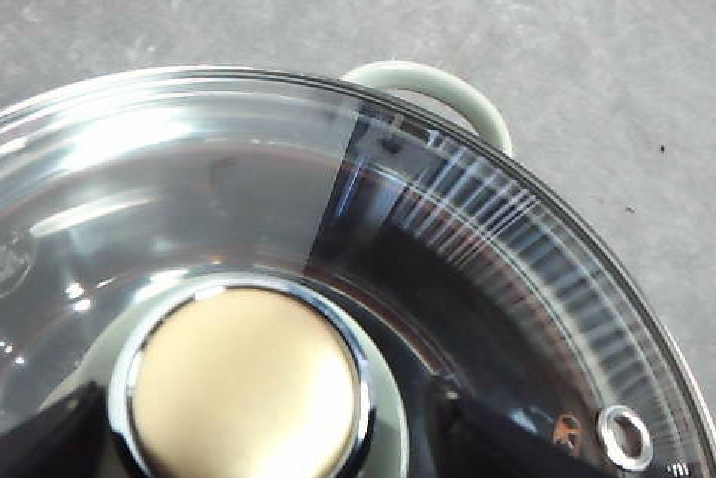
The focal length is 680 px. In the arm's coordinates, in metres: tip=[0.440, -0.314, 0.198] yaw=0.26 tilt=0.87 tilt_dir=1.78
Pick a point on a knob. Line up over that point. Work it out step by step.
Knob: pixel (246, 400)
Where the gripper would land: (263, 401)
Gap right in the image ≈ -0.003 m
Gap up in the image ≈ -0.004 m
Image right, in the arm's axes = (cos(yaw), sin(yaw)) = (cos(0.26), sin(0.26)) = (0.966, 0.257)
Image up, in the arm's axes = (-sin(yaw), cos(yaw)) = (-0.257, 0.966)
Move = gap right · image right + gap up · image up = -0.003 · (0.966, 0.257) + (-0.004) · (-0.257, 0.966) = (-0.002, -0.005) m
New position = tip + move = (0.440, -0.314) + (-0.002, -0.005) = (0.438, -0.319) m
Length of the move = √((-0.002)² + (-0.005)²) = 0.005 m
Lined up before the move (within 0.02 m)? 0.005 < 0.02, so yes
